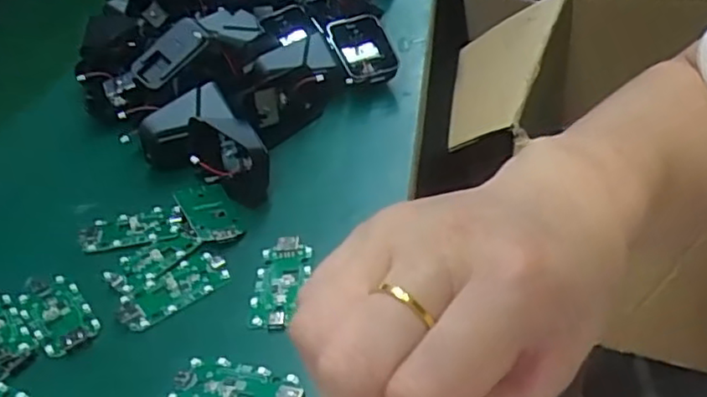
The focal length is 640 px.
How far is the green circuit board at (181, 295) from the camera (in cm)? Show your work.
Opposite edges: (118, 317), (226, 264)
Physical size ≈ 6.7 cm
Size in the image = √((226 - 118)² + (317 - 264)²) = 120 px
Depth = focal length · physical size / size in the image = 640 · 6.7 / 120 = 35.7 cm
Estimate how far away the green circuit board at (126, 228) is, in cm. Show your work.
Opposite edges: (78, 241), (184, 217)
Physical size ≈ 6.8 cm
Size in the image = √((184 - 78)² + (241 - 217)²) = 109 px
Depth = focal length · physical size / size in the image = 640 · 6.8 / 109 = 39.9 cm
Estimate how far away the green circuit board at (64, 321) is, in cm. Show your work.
Opposite edges: (29, 278), (73, 349)
Physical size ≈ 4.6 cm
Size in the image = √((73 - 29)² + (349 - 278)²) = 84 px
Depth = focal length · physical size / size in the image = 640 · 4.6 / 84 = 35.0 cm
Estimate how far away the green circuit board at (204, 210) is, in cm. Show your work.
Opposite edges: (194, 185), (225, 241)
Physical size ≈ 4.0 cm
Size in the image = √((225 - 194)² + (241 - 185)²) = 64 px
Depth = focal length · physical size / size in the image = 640 · 4.0 / 64 = 40.0 cm
